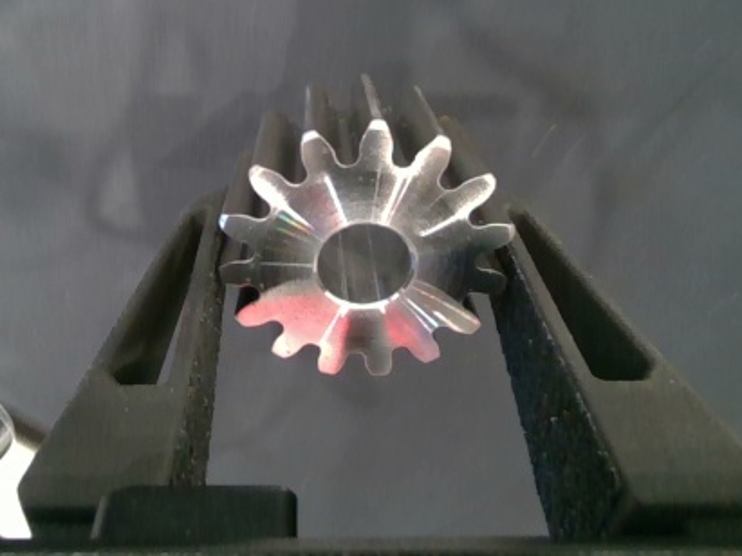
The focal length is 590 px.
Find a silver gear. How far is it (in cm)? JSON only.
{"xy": [318, 268], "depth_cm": 10.2}
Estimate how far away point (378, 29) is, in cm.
15.1
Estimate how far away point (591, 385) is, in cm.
7.5
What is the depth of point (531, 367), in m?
0.088
